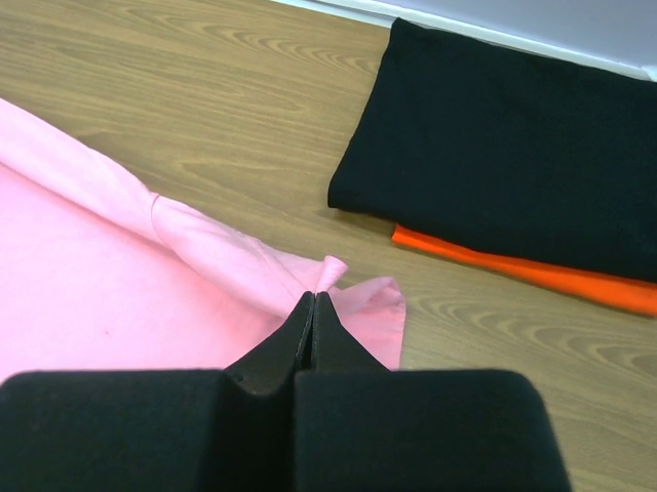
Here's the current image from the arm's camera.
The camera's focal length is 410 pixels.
the spot at (541,158) depth estimate (millimetres):
339
the spot at (457,195) distance from the spot at (424,127) (millimetres):
74
spatial distance the spot at (541,158) to the spot at (292,49) (millimetres):
275
distance between the spot at (278,467) and the spot at (546,346) (millimetres):
320
the spot at (424,127) depth (from camera) (millimetres):
358
